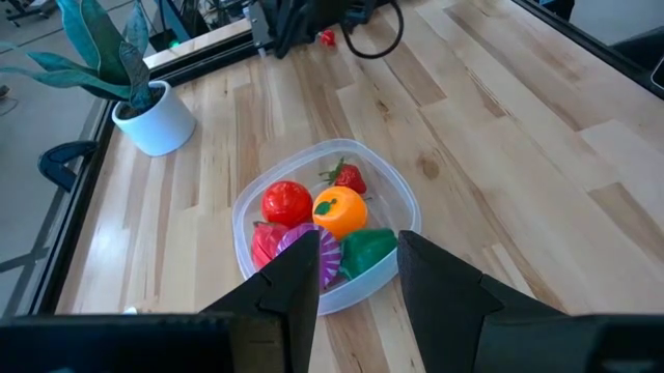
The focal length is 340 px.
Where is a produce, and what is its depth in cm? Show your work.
Pixel: (339, 206)
Edge pixels: (318, 195), (362, 227)
Apparent size = sqrt((362 - 318)^2 + (227 - 195)^2) = 54 px
Real size ≈ 4.9 cm
Depth = focal length * real size / apparent size = 340 * 4.9 / 54 = 30.9 cm
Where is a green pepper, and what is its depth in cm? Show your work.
Pixel: (367, 245)
Edge pixels: (340, 265), (388, 229)
Apparent size = sqrt((388 - 340)^2 + (265 - 229)^2) = 60 px
Real size ≈ 5.1 cm
Depth = focal length * real size / apparent size = 340 * 5.1 / 60 = 28.9 cm
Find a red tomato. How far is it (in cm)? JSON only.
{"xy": [286, 205], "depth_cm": 32.9}
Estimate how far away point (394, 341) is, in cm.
27.7
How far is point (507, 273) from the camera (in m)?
0.286
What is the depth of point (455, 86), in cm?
44.6
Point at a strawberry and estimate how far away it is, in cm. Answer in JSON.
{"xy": [344, 176], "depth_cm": 35.2}
